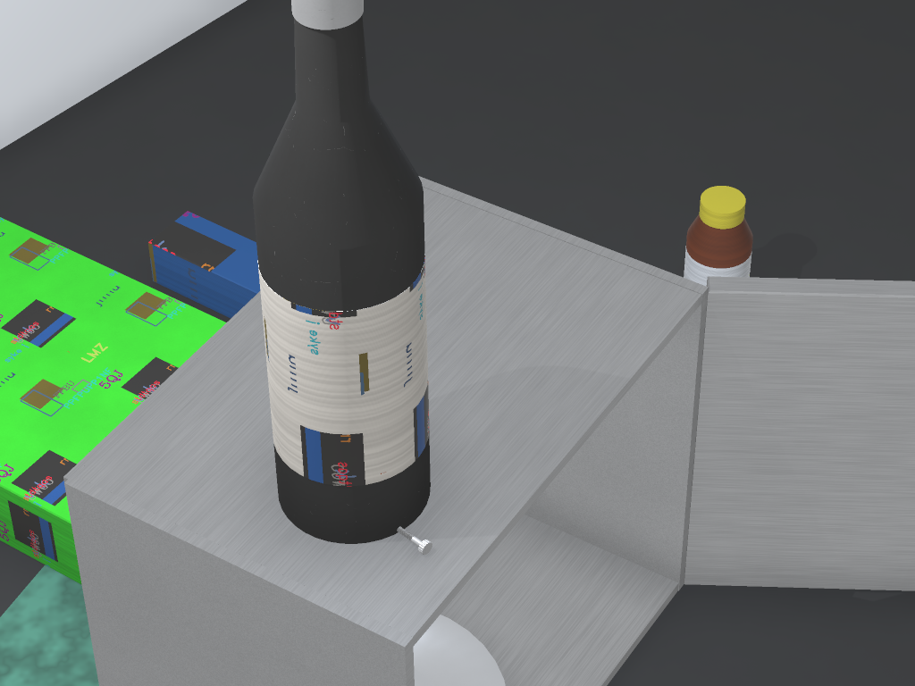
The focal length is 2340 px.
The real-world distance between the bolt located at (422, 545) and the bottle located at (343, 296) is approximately sixteen centimetres.
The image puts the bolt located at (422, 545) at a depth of one hundred thirteen centimetres.
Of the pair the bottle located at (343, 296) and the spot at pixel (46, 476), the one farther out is the spot at pixel (46, 476).
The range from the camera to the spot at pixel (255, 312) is one hundred twenty-seven centimetres.
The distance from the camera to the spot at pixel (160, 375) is one hundred fifty centimetres.
